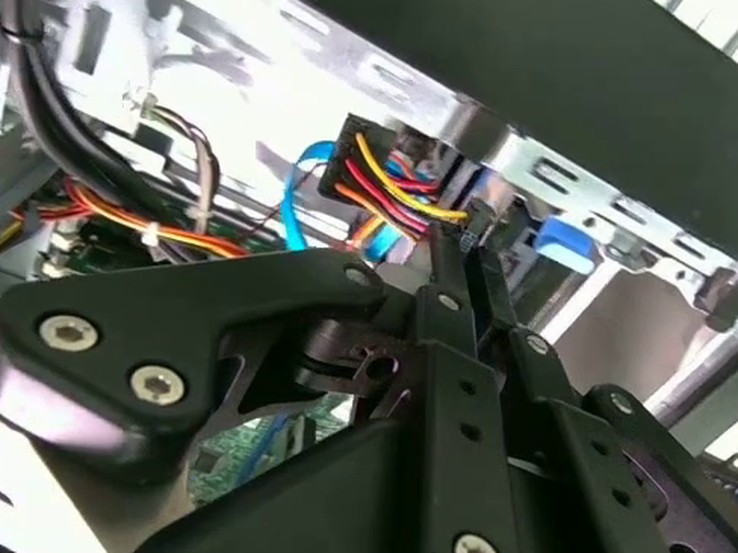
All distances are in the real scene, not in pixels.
How far is the point at (250, 182) from the point at (238, 171)? -> 0.008 m.
What's the distance to the point at (250, 182) from the camera position? -> 0.333 m.
Please compare the point at (224, 499) and the point at (238, 171) and say which is nearer to the camera. -> The point at (224, 499).
The point at (260, 443) — depth? -> 0.417 m.
